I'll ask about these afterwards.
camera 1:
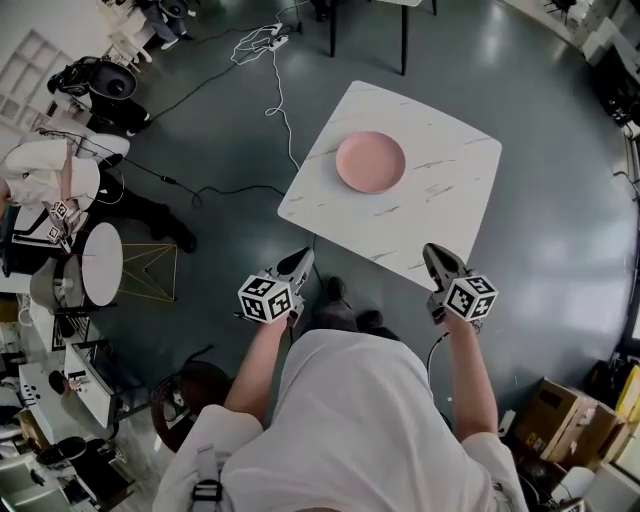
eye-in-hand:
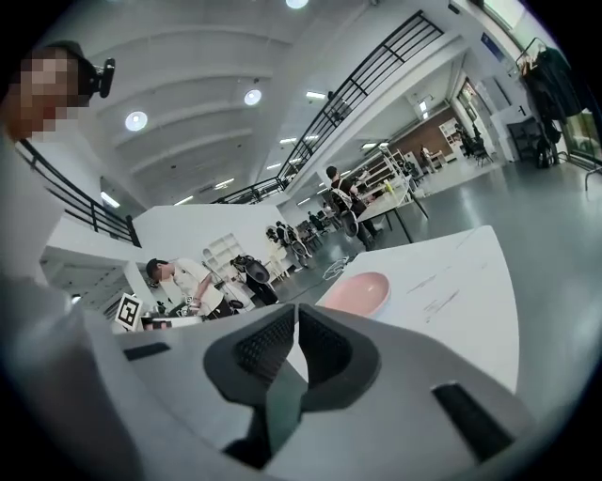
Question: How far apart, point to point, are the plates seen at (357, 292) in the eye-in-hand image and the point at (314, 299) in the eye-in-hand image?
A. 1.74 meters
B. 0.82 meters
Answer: A

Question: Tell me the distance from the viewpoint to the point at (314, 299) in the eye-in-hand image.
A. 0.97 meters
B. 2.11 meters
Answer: B

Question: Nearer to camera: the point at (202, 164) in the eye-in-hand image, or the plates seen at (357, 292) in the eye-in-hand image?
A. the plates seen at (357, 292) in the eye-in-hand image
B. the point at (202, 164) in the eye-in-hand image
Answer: A

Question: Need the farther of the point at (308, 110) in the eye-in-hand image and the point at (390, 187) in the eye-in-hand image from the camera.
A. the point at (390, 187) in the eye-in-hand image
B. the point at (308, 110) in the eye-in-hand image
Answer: B

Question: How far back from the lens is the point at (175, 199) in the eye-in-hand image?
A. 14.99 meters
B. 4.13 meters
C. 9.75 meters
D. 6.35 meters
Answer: D

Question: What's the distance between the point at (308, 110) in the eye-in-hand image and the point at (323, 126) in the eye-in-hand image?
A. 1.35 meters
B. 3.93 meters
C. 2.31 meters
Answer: C

